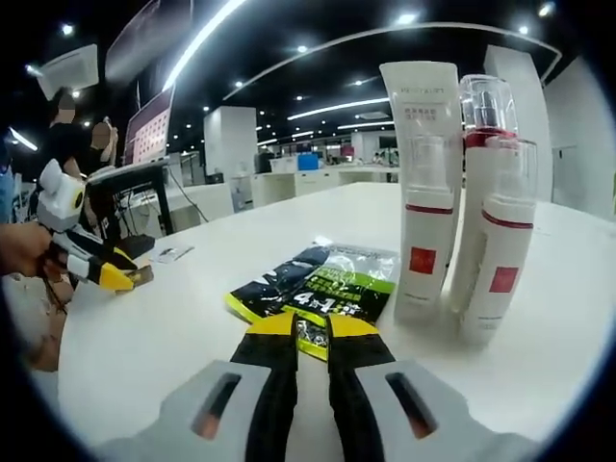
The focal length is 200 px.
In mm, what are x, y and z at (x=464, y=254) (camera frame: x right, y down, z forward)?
(99, 18, 104)

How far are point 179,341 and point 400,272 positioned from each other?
0.168 metres

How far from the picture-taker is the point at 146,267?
0.222m

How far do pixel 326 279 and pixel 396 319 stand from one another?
7.6cm

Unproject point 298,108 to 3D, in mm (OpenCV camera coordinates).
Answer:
(-334, -3068, 4630)

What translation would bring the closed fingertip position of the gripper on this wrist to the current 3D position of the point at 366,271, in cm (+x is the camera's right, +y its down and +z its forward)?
(4.2, -1.1, 6.4)

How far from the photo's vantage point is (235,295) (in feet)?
0.552

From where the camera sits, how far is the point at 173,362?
0.305ft

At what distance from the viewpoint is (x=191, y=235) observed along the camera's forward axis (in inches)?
13.85

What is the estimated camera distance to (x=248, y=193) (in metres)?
4.040

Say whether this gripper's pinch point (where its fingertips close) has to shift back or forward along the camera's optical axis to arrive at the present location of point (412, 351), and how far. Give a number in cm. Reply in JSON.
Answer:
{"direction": "back", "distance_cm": 2.8}

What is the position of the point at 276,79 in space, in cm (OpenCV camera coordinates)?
(-70.1, -295.1, 325.5)

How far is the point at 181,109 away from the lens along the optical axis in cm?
339.7

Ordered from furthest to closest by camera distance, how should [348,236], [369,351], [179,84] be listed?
[179,84], [348,236], [369,351]

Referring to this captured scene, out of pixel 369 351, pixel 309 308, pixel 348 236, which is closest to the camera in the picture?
pixel 369 351

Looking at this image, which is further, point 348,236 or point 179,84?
point 179,84

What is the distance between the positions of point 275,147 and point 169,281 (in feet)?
17.638

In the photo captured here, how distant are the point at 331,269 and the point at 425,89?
18.1cm

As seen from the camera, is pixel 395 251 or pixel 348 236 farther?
pixel 348 236

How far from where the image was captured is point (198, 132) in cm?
449.4

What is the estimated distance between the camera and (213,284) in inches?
7.56

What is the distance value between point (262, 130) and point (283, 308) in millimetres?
5780

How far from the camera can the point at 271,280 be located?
190mm

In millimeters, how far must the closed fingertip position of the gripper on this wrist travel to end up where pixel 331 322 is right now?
25

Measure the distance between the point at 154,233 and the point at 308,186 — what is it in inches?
82.06

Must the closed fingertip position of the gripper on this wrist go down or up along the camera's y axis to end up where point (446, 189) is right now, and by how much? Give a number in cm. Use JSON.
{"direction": "up", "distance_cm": 7.5}

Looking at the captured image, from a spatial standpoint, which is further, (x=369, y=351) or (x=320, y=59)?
(x=320, y=59)
